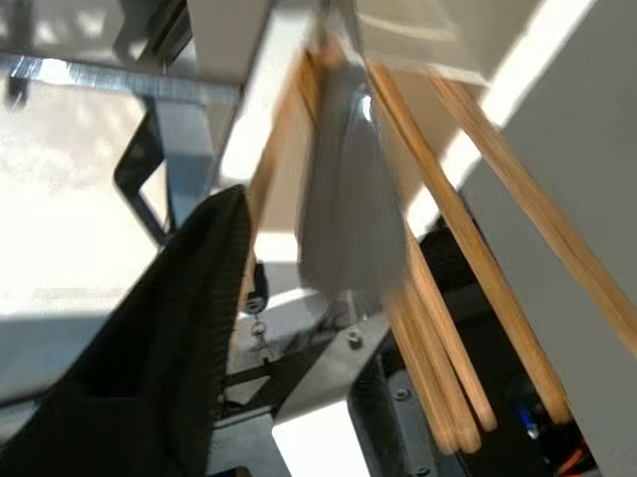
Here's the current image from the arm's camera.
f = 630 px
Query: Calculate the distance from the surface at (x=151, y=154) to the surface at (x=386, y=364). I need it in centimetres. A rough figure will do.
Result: 37
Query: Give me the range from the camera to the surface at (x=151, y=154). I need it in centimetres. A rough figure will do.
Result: 66
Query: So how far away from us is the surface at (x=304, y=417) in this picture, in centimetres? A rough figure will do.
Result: 41
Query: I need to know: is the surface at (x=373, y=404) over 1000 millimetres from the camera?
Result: No.
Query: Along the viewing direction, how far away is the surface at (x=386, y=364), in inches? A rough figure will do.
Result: 16
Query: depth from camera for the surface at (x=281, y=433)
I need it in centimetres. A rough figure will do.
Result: 41
